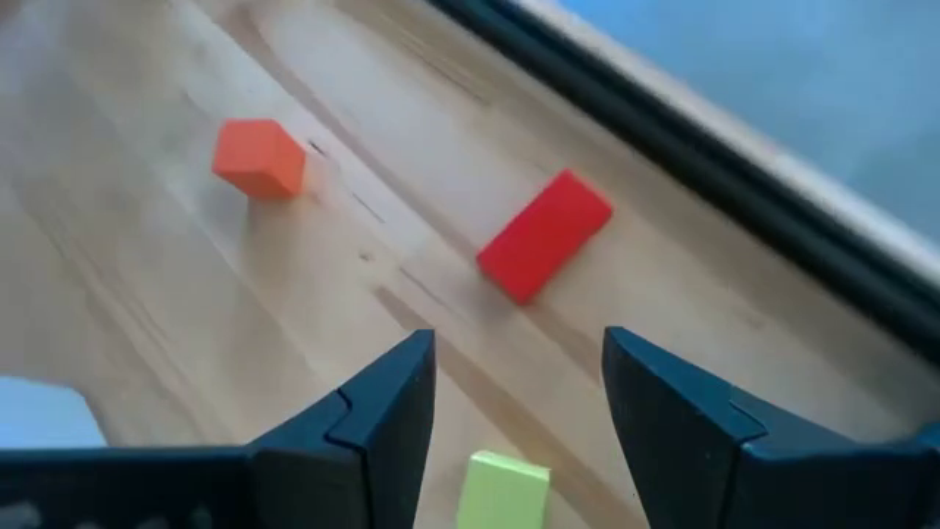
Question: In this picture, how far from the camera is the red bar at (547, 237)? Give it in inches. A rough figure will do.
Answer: 8 in

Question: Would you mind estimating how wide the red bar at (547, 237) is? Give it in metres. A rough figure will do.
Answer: 0.03 m

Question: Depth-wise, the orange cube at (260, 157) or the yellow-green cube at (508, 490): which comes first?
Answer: The yellow-green cube

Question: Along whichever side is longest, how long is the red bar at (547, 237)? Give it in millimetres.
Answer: 64 mm

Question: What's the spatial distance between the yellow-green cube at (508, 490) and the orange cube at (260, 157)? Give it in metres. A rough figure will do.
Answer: 0.19 m

